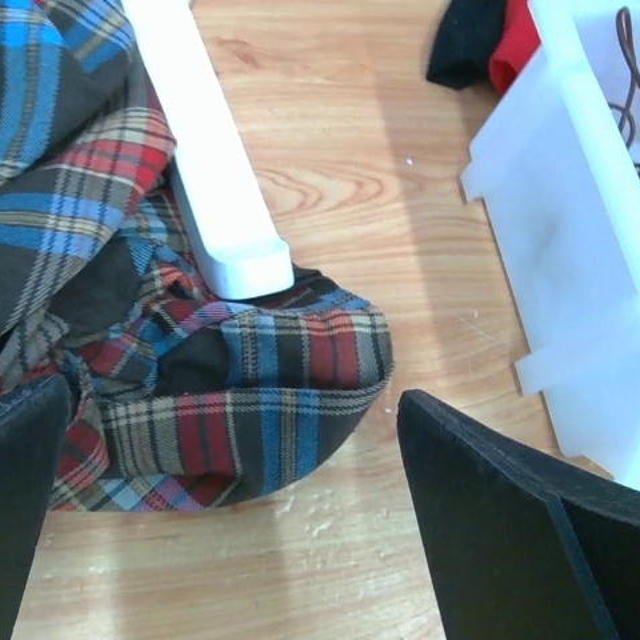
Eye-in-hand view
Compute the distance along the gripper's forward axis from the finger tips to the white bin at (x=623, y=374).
Roughly 23 millimetres ahead of the tips.

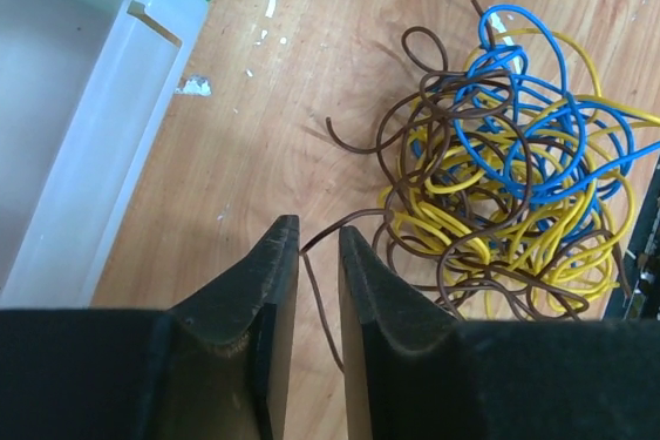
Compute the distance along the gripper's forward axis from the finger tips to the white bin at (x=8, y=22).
Roughly 56 millimetres ahead of the tips.

